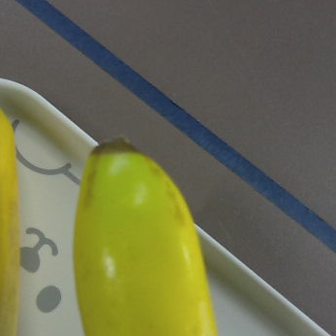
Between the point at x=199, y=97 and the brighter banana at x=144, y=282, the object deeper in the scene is the point at x=199, y=97.
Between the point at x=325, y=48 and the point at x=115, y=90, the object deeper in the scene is the point at x=325, y=48.
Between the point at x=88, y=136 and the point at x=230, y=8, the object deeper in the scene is the point at x=230, y=8.
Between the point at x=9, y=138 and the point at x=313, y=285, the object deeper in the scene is the point at x=313, y=285.
